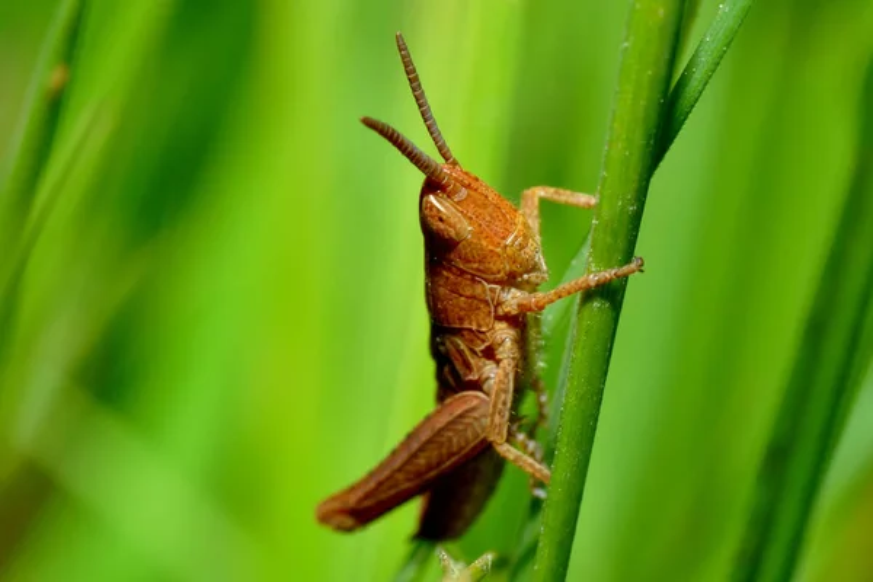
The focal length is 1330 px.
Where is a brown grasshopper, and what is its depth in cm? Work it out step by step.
Pixel: (466, 344)
Edge pixels: (405, 42), (440, 536)
Size in pixels = √((440 - 405)² + (536 - 42)²) = 495 px
True size ≈ 1.7 cm
Distance from the camera = focal length × true size / size in pixels = 1330 × 1.7 / 495 = 4.6 cm
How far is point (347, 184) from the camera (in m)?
0.05
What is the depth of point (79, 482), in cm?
4.8
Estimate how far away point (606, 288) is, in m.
0.03
